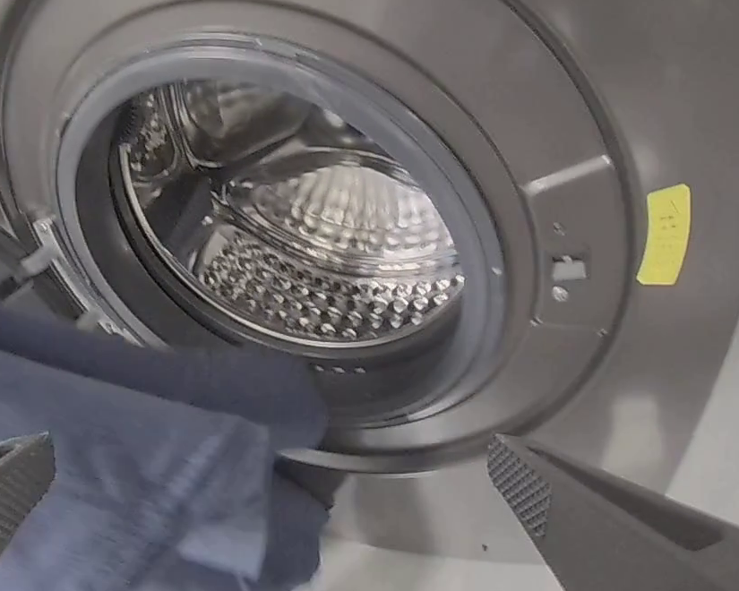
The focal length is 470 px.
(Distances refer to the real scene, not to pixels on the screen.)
1. Could you work out the distance between the point at (583, 174) and the point at (6, 106)? Roughly is fine.
approx. 14 in
2. Straight-line distance, the point at (554, 334) to the point at (29, 130)? Roughly is fine.
approx. 15 in
3. Depth check: which is nearer the camera, the point at (29, 130) or the point at (342, 284)?
the point at (29, 130)
4. What distance is the point at (554, 334) from the camera at? Roughly is fine.
approx. 11 in
